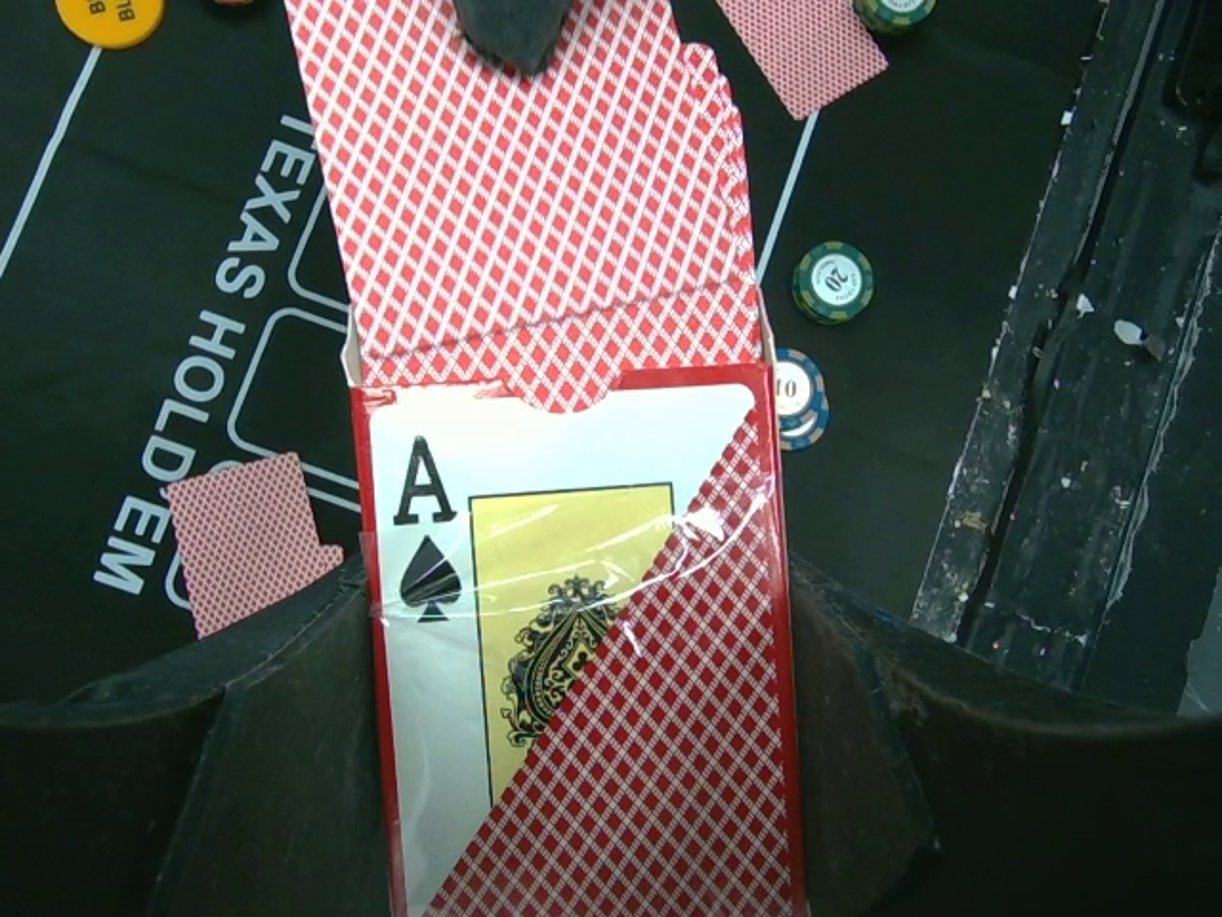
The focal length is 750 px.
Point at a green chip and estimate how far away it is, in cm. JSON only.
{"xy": [833, 277], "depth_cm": 37.7}
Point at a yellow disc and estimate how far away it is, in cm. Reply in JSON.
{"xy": [128, 29], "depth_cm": 35.9}
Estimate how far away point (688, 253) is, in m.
0.12
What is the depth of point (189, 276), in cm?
35.7
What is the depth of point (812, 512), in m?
0.38
